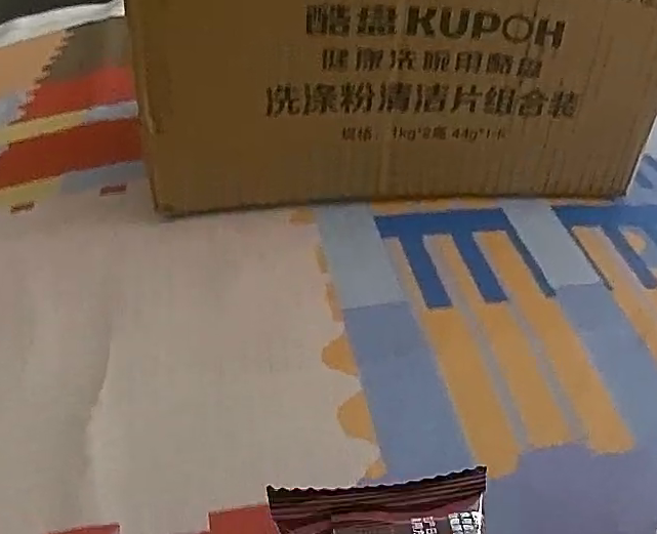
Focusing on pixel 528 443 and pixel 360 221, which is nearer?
pixel 528 443

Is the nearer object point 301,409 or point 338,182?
point 301,409

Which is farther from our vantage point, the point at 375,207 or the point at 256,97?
the point at 375,207

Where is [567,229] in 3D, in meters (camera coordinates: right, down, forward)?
(0.109, -0.021, 0.278)

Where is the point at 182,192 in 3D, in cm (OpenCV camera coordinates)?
(-6.3, -3.4, 27.0)

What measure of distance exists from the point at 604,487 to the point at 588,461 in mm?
10

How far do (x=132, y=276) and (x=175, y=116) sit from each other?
67 millimetres

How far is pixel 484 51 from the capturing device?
0.241m

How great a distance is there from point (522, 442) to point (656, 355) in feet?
0.246

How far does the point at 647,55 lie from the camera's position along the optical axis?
0.799 ft

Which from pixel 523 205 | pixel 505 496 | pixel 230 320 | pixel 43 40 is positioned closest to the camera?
pixel 505 496

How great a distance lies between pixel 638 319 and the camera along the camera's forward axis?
0.232m

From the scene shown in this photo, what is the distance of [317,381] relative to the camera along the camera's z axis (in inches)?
8.17

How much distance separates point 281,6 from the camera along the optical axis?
222 millimetres

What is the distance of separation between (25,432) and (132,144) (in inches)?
7.73

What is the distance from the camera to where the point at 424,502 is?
4.70 inches

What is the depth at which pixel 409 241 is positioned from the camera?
268mm

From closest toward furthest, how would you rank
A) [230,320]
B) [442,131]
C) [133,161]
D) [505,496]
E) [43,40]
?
1. [505,496]
2. [230,320]
3. [442,131]
4. [133,161]
5. [43,40]

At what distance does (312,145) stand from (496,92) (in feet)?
0.262

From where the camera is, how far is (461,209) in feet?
0.942

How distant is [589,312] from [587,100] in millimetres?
97

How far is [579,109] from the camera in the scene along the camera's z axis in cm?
26.1

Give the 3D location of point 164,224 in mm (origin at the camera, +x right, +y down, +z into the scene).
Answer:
(-74, -21, 279)
